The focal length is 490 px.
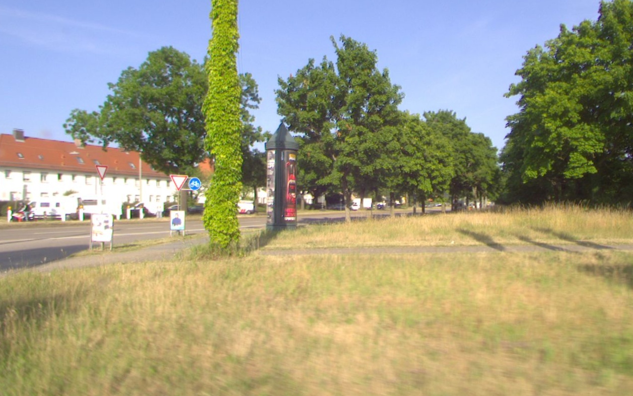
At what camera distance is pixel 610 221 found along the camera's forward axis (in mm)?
21019

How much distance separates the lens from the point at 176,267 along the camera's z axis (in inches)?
412

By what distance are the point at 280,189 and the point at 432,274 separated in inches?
615

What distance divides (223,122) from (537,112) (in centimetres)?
2568

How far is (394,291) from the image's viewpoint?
7.97m

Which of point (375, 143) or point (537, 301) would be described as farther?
point (375, 143)

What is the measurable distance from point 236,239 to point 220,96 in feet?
11.6

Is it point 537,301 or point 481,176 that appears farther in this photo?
point 481,176

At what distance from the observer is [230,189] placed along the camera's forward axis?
12724 mm

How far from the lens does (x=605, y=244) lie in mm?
16574

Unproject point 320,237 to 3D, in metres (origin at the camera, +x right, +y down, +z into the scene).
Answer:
(0.15, 1.39, 18.28)

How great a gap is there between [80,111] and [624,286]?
4276 cm

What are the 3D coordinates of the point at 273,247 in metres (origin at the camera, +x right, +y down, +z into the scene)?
(-1.40, 1.57, 16.27)

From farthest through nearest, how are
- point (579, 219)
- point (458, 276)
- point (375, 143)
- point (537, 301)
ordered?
point (375, 143)
point (579, 219)
point (458, 276)
point (537, 301)

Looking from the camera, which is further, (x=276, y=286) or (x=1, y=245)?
(x=1, y=245)

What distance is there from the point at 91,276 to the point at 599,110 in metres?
33.5

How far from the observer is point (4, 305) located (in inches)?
266

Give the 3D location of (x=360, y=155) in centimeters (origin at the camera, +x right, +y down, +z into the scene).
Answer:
(262, -234, 2872)

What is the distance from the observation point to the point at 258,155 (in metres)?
55.5

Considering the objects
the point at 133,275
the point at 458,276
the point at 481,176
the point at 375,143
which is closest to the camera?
the point at 458,276

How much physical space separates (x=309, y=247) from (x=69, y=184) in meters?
73.6

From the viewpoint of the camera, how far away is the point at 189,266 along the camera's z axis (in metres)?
10.3

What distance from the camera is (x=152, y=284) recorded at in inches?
336
